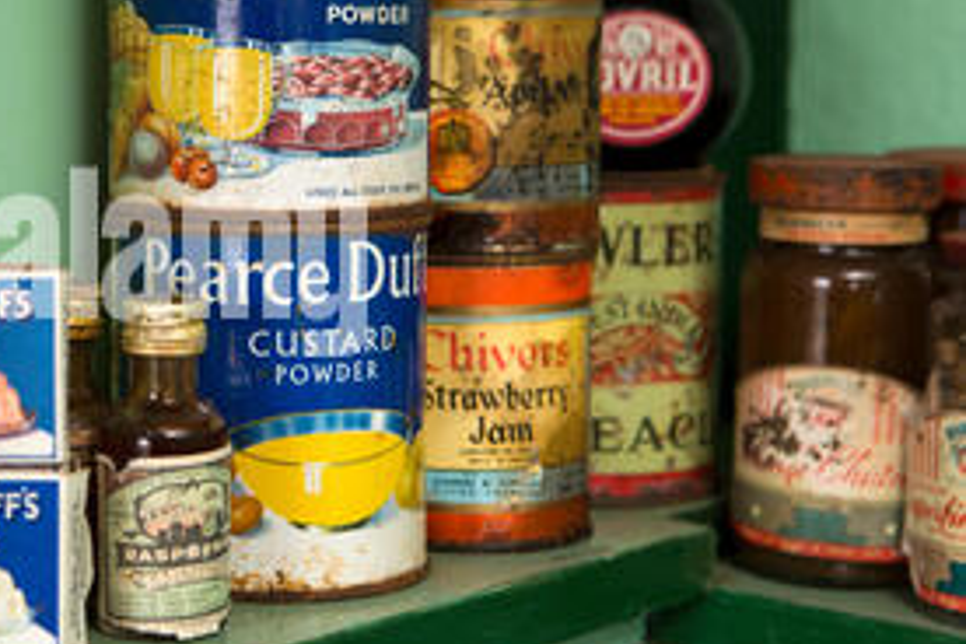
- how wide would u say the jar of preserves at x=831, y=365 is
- 6.1 cm
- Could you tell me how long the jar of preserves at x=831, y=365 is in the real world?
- 14.0 cm
